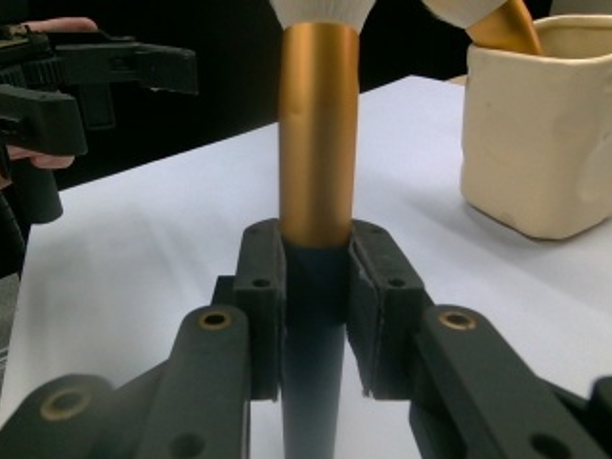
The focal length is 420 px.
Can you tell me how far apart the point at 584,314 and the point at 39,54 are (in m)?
0.312

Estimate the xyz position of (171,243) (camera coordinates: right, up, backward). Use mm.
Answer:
(-107, -11, -322)

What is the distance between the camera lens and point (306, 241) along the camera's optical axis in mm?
81

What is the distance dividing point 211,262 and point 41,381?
125 mm

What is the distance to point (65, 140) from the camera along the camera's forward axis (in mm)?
149

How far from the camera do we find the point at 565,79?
203 mm

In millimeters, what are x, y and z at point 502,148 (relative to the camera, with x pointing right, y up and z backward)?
(114, 47, -250)

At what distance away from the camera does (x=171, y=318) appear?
253 mm

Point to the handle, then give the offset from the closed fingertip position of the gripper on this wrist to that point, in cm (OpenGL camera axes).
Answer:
(316, 134), offset (0.1, 2.4, 3.7)

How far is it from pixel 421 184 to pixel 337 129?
277mm

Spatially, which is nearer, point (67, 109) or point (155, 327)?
point (67, 109)

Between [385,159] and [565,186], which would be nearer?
[565,186]

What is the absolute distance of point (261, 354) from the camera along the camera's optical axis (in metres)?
0.071

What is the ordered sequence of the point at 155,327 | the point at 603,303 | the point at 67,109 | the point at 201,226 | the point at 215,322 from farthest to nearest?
the point at 201,226 → the point at 155,327 → the point at 603,303 → the point at 67,109 → the point at 215,322

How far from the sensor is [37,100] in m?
0.141

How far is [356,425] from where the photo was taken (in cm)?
18.3

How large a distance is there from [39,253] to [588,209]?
0.401 m

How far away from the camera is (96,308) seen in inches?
10.61
